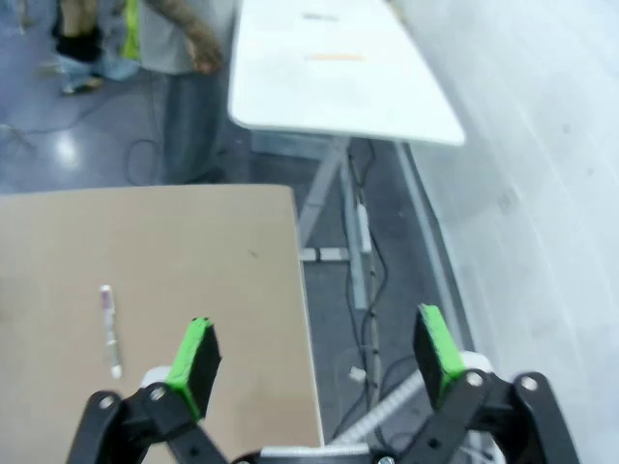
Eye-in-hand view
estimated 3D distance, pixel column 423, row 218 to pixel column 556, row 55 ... 106.6 cm
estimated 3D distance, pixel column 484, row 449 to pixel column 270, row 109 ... 156.1 cm
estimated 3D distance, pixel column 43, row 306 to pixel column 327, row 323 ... 115.5 cm
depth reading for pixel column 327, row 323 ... 144.5 cm
